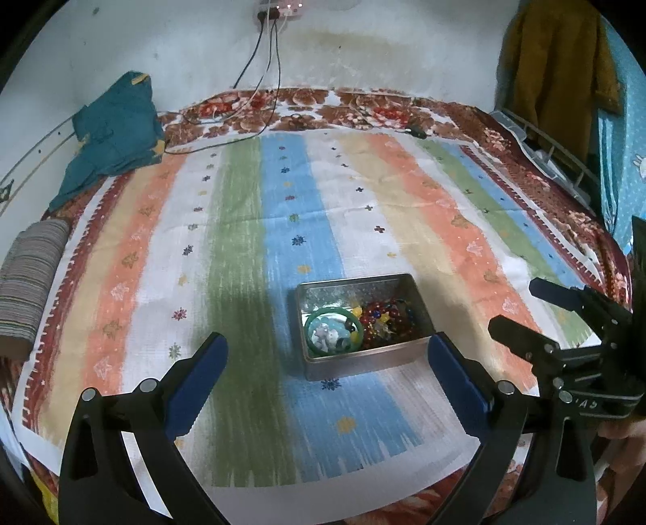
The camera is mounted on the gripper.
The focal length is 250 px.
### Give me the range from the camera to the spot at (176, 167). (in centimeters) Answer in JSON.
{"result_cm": 53.3}

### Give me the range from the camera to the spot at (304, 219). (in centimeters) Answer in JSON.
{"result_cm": 43.2}

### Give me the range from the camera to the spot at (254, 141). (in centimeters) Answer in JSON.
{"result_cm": 62.9}

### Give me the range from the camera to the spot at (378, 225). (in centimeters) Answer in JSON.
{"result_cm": 43.0}

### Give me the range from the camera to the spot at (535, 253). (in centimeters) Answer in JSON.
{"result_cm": 43.3}

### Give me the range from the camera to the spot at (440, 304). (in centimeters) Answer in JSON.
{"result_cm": 33.4}

